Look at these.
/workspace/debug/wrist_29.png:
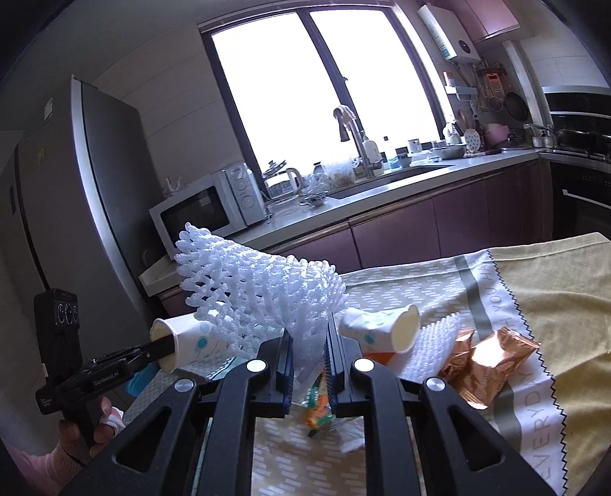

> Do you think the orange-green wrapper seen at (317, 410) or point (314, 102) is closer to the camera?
The orange-green wrapper seen at (317, 410).
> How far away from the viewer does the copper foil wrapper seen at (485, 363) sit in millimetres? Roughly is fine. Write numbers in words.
One hundred sixty-eight millimetres.
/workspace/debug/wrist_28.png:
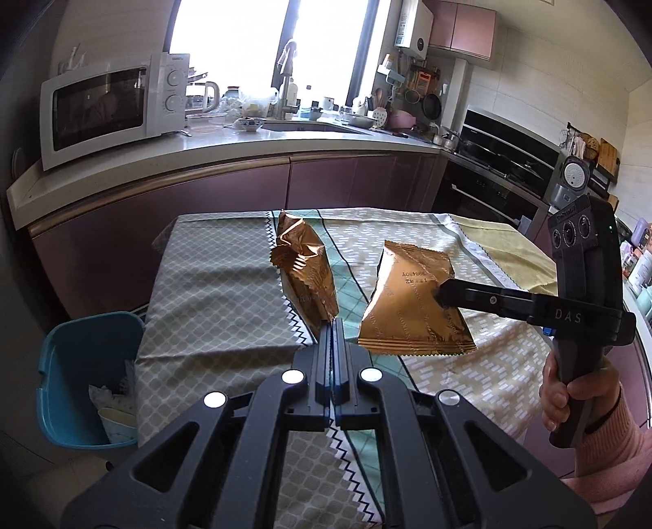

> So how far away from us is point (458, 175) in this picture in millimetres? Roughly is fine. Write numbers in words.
One thousand five hundred eighty-nine millimetres.
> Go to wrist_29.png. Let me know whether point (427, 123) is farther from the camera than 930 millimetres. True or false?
True.
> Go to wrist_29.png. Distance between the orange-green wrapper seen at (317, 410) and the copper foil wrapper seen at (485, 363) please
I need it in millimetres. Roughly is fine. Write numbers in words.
One hundred seventy-six millimetres.
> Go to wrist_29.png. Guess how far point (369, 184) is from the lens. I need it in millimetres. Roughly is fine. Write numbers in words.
One thousand one hundred twenty-nine millimetres.
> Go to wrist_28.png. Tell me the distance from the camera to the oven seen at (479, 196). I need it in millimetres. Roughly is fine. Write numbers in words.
One thousand five hundred thirty millimetres.
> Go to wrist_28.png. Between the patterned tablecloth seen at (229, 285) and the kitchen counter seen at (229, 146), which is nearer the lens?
The patterned tablecloth.
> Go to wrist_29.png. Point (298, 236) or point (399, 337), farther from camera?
Point (298, 236).
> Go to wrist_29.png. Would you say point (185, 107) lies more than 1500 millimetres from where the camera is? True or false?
False.
